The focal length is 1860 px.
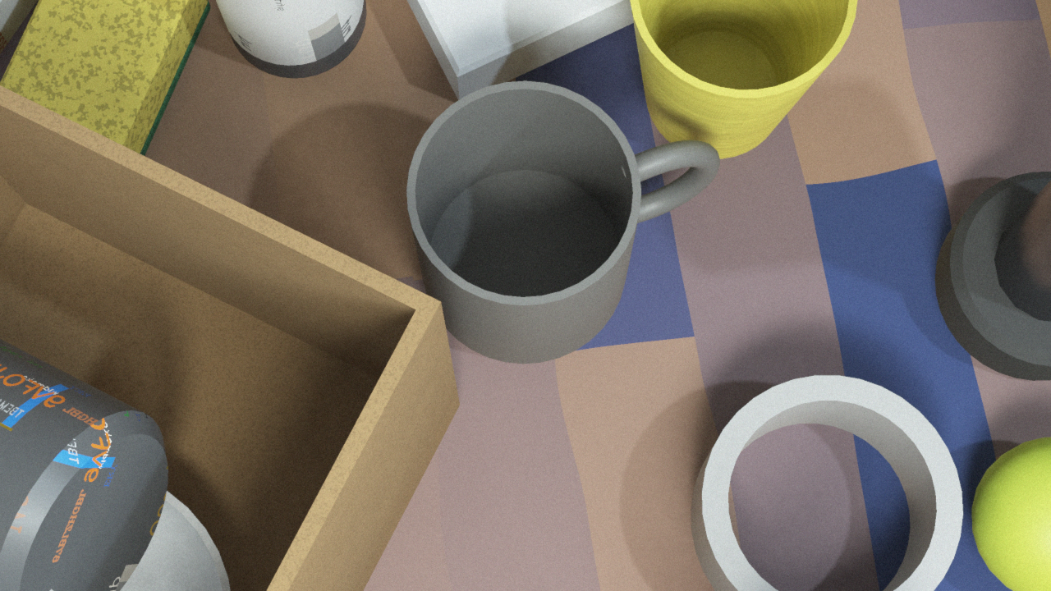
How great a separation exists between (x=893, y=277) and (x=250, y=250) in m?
0.28

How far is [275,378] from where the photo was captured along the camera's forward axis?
28.90 inches

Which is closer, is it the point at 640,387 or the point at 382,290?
the point at 382,290

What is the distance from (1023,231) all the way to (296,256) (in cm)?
26.7

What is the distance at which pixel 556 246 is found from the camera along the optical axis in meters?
0.75

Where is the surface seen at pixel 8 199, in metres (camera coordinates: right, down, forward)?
(-0.204, -0.038, 0.733)

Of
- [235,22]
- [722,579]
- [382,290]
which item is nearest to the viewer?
[382,290]

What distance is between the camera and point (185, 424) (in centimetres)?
73.0

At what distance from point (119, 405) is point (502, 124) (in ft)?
0.58

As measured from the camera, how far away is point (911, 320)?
29.25 inches

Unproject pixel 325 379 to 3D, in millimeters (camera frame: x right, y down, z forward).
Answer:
(-79, 33, 734)

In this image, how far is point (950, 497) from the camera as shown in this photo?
677 millimetres

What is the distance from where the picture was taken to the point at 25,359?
637mm

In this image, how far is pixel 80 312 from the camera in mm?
741

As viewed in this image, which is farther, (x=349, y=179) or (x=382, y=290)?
(x=349, y=179)

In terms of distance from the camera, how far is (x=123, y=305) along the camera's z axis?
0.74 meters

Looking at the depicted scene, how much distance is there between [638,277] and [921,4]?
6.63 inches

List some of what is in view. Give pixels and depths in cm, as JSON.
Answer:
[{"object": "cup", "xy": [735, 61], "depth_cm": 76.5}]
